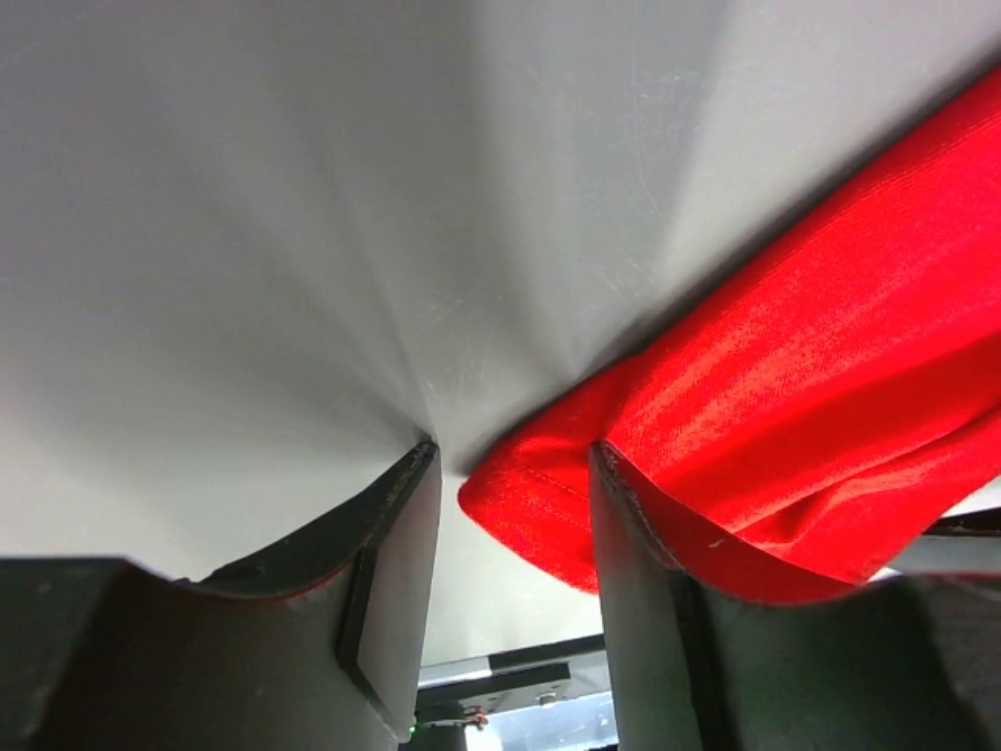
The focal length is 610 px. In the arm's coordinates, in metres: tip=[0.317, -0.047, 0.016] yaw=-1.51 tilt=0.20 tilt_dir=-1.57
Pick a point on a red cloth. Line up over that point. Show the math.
Red cloth: pixel (807, 421)
Going straight down, the gripper lands at: (512, 455)
Gap right in the picture ≈ 0.074 m
Gap up in the picture ≈ 0.000 m
Picture right, in the arm's axes = (cos(yaw), sin(yaw)) = (cos(-1.51), sin(-1.51)) = (0.061, -0.998)
Picture up, in the arm's axes = (-sin(yaw), cos(yaw)) = (0.998, 0.061)
Move = gap right × picture right + gap up × picture up = 0.074 × (0.061, -0.998) + 0.000 × (0.998, 0.061) = (0.005, -0.074) m
New position = tip + move = (0.317, -0.047) + (0.005, -0.074) = (0.322, -0.121) m
Length of the move = √(0.005² + (-0.074)²) = 0.074 m
Already lined up (within 0.02 m)? 0.074 ≥ 0.02, so no
